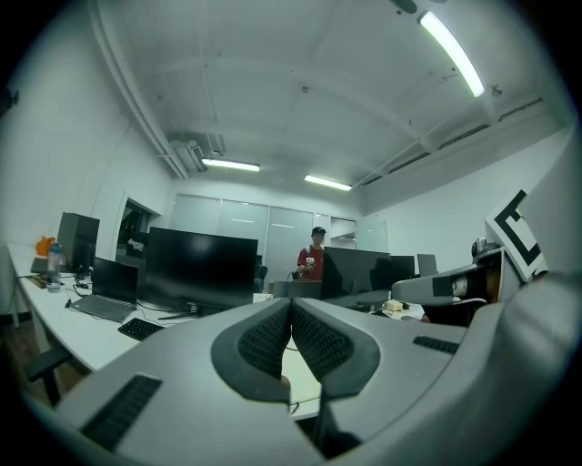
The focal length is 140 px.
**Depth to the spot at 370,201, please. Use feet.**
14.1

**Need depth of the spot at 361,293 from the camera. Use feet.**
2.7

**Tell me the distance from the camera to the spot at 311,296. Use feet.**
2.7

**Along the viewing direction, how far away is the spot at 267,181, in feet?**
12.4

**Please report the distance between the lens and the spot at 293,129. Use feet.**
8.7

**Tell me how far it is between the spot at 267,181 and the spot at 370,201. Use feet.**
11.3

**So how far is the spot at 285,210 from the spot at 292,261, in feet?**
4.5

